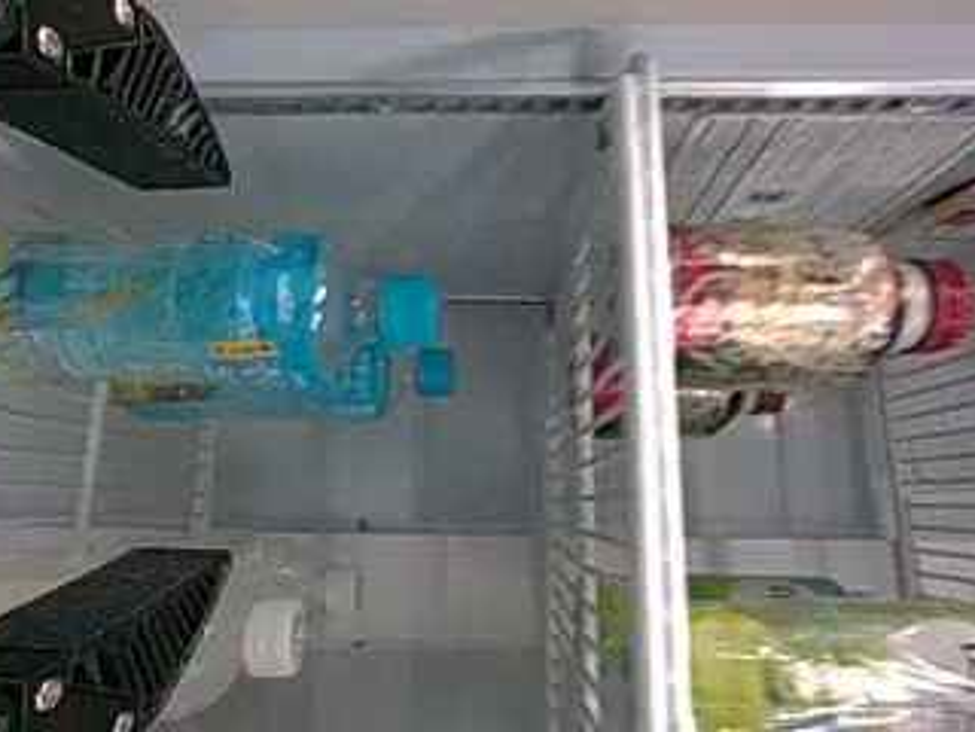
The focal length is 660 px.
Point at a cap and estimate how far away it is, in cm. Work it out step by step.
Location: (409, 291)
Edges: (409, 276), (409, 346)
Apparent size = 346 - 276 = 70 px
Physical size ≈ 2.8 cm
Depth = focal length * physical size / apparent size = 660 * 2.8 / 70 = 26.4 cm
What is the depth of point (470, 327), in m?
0.567
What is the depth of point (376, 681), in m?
0.522
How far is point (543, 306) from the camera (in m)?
0.563
